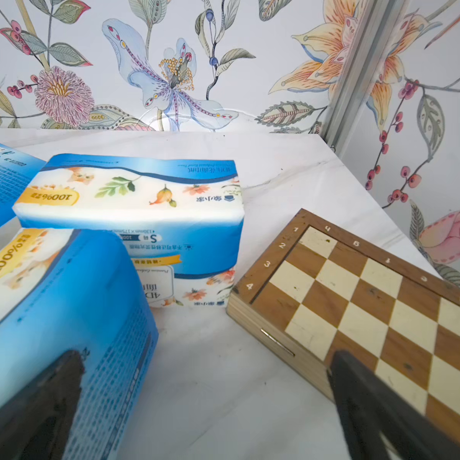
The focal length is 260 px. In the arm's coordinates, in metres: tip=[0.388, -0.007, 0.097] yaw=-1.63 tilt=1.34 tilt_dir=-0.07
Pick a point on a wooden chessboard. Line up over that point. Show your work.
Wooden chessboard: pixel (326, 294)
Spot straight below the gripper: (196, 434)
Offset right in the image ≈ 0.092 m
Offset up in the image ≈ 0.073 m
Image right, in the arm's axes = (cos(yaw), sin(yaw)) = (cos(-1.63), sin(-1.63)) = (-0.059, -0.998)
Image up, in the arm's axes = (-sin(yaw), cos(yaw)) = (0.998, -0.059)
Move = offset right * image right + offset up * image up = 0.092 * (-0.059, -0.998) + 0.073 * (0.998, -0.059) = (0.067, -0.096) m
New position = tip + move = (0.388, -0.007) + (0.067, -0.096) = (0.455, -0.103) m
Distance to move = sqrt(0.067^2 + (-0.096)^2) = 0.117 m
Lined up to begin with (within 0.02 m)? 0.117 >= 0.02, so no
